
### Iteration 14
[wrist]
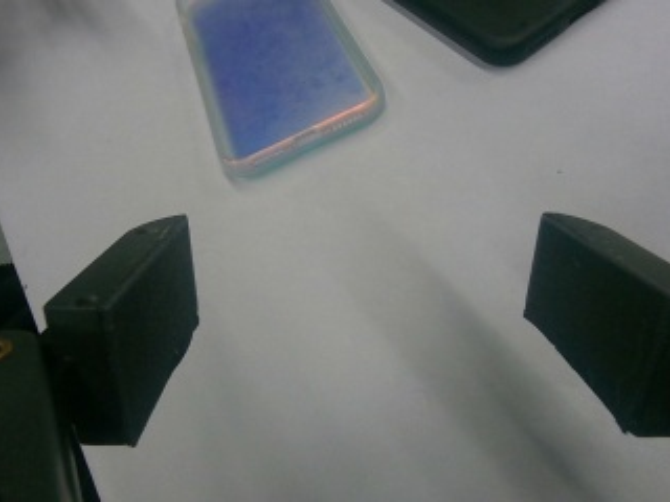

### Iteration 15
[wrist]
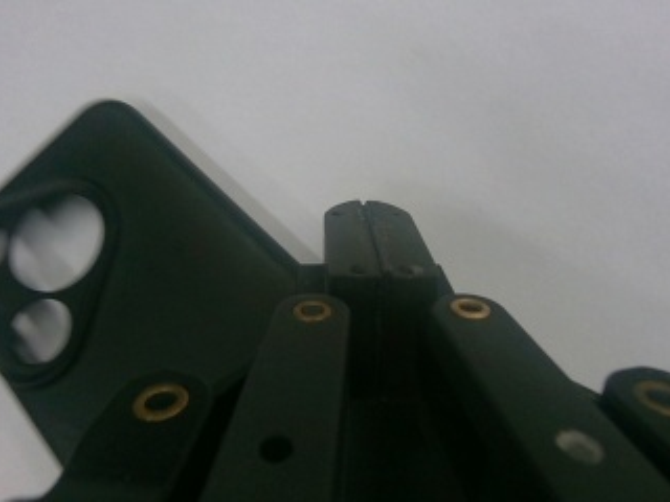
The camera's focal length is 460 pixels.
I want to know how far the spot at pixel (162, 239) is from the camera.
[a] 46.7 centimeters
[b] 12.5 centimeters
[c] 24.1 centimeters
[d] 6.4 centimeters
b
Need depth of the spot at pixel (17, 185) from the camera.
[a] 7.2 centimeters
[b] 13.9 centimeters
b
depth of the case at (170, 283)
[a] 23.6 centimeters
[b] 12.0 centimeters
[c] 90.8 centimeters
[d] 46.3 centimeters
b
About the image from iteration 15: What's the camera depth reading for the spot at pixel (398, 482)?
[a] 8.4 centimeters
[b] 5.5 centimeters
a
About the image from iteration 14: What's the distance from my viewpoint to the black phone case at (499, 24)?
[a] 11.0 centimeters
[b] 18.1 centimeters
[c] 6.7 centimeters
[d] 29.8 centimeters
b
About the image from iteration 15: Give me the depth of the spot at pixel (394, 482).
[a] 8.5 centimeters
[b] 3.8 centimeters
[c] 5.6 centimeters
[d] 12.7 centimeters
a
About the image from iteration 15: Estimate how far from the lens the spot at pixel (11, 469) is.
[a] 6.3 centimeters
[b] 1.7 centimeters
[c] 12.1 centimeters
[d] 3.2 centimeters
c
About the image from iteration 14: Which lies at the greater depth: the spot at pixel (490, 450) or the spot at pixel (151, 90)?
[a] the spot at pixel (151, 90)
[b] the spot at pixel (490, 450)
a
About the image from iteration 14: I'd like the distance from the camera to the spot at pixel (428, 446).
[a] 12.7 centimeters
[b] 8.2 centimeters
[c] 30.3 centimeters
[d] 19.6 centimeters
a
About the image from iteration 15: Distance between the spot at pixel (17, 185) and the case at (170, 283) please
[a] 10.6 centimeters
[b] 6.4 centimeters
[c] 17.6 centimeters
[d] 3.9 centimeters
b
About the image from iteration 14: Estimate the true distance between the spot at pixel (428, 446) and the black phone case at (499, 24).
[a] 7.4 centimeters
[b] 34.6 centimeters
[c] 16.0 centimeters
c
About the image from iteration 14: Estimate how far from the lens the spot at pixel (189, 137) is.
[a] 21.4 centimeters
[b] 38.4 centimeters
a
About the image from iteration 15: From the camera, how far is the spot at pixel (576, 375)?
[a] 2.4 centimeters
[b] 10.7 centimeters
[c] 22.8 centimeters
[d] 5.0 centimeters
b
